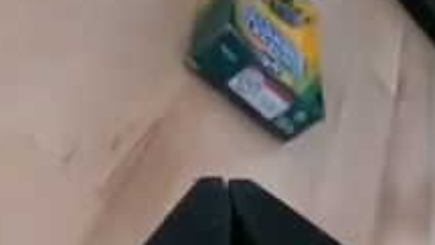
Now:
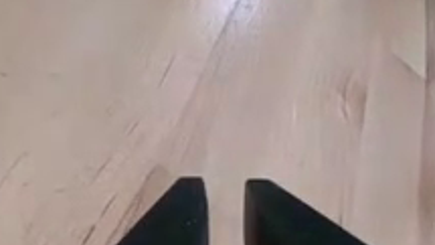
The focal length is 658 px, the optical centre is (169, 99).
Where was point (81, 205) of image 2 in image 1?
[110, 122]
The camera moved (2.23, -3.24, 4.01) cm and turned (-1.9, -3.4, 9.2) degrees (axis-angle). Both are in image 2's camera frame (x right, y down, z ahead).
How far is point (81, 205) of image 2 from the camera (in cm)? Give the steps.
Same point in image 1: (110, 122)
Lens distortion: small
Without the rotation = (110, 122) rotated by (1.9, 3.4, -9.2) degrees = (152, 106)
Parallax in y = 106 - 205 = -99 px
Pixels from centre = 106 - 99 = 7 px
Depth = (focal length * move down - pixels from centre * move ahead) / parallax = (658 * (-3.24) - 7 * 4.01) / (-99) = (-2131.92 - 28.07) / (-99) = -2159.99 / (-99) = 21.8 cm
